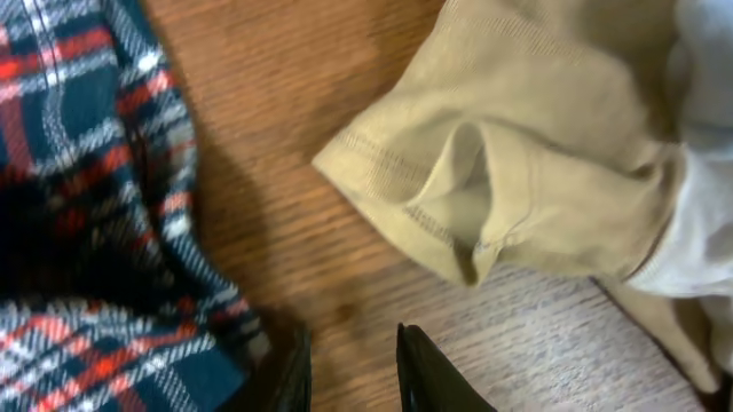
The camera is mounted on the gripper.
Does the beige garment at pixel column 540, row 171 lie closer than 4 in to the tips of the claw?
Yes.

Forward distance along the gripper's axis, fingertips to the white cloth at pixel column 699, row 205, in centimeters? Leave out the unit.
1.5

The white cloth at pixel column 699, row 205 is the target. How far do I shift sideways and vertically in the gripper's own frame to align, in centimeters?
8.6 to the right and 3.2 up

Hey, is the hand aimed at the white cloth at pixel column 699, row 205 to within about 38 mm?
No.

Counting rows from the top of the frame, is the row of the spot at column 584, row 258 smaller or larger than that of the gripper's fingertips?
Smaller.

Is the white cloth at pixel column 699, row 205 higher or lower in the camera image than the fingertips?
Higher.

